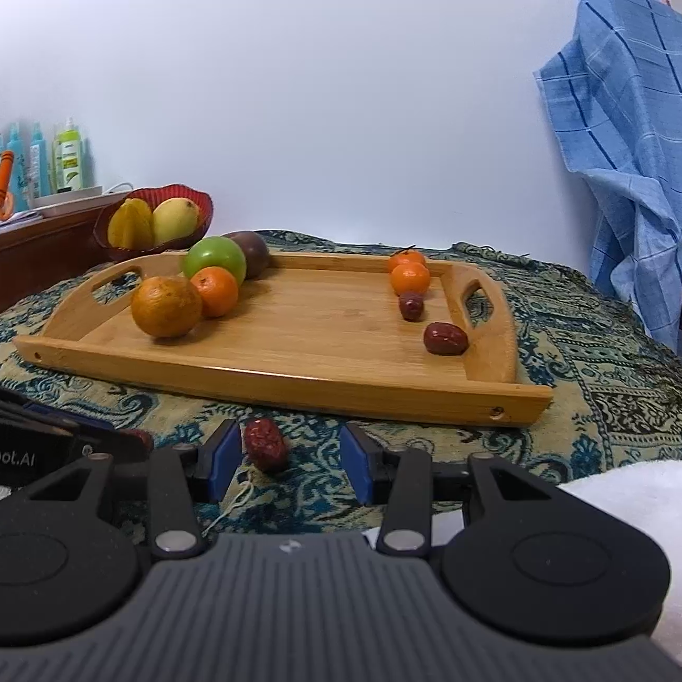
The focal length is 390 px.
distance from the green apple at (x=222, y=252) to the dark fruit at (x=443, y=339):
20 cm
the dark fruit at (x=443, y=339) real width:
2 cm
